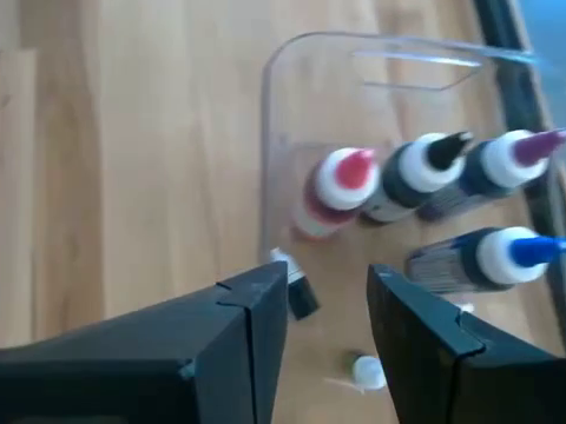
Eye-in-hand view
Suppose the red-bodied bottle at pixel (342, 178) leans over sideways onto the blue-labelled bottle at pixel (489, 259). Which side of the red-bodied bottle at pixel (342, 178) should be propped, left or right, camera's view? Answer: right
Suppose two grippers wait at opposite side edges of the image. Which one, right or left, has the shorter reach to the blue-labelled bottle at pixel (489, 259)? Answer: right
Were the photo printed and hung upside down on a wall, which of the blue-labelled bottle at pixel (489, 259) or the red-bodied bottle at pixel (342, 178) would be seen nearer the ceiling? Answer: the blue-labelled bottle
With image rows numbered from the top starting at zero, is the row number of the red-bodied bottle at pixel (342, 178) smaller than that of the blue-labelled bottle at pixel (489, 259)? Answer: yes
